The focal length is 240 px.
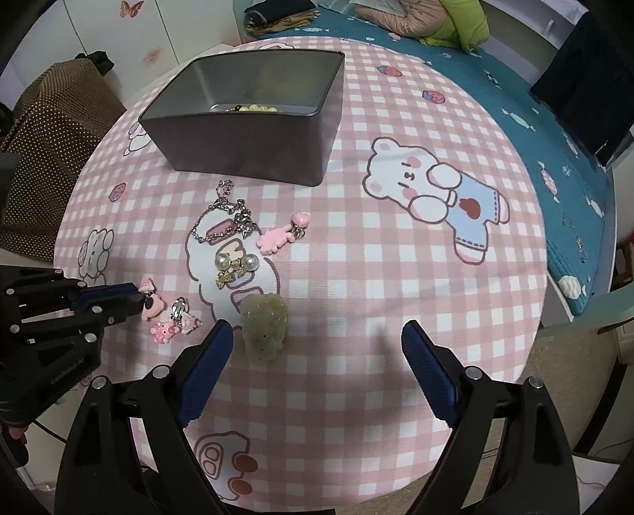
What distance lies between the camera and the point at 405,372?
135 millimetres

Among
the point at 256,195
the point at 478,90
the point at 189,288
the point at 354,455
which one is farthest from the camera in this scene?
the point at 478,90

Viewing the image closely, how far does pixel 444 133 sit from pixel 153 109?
26.4cm

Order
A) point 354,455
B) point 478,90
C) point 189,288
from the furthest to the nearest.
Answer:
point 478,90, point 189,288, point 354,455

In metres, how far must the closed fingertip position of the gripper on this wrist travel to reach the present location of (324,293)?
0.03

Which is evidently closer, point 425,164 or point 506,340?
point 506,340

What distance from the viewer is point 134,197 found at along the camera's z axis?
7.32 inches

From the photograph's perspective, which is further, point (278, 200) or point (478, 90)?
point (478, 90)

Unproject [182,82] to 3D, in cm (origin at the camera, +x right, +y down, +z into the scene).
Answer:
(-12.1, -15.9, 15.4)

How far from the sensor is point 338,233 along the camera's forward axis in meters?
0.17

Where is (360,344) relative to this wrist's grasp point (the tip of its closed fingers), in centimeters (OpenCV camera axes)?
(2.6, 1.7, 1.4)

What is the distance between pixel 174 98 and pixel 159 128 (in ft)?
0.17

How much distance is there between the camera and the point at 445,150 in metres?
0.19

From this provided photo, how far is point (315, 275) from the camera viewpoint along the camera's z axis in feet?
0.52

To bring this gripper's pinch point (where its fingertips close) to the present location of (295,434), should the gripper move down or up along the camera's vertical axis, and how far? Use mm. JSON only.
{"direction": "down", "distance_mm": 76}

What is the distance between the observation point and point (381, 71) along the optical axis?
0.23m

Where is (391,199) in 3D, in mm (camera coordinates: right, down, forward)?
(56, -43, 172)

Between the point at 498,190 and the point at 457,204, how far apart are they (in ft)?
0.19

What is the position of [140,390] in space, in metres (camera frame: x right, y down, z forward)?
(-0.058, 0.044, 0.056)

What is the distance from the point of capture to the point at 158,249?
6.58 inches

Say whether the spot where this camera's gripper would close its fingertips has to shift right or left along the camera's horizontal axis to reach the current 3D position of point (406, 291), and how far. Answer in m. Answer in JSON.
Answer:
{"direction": "right", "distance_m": 0.058}

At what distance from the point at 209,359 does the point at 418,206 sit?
0.546 feet

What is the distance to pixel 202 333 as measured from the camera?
147 millimetres

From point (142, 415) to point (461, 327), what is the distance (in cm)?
17.8

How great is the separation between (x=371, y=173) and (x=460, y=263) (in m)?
0.10

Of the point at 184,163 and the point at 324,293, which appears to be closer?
the point at 324,293

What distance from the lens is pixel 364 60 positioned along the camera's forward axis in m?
0.24
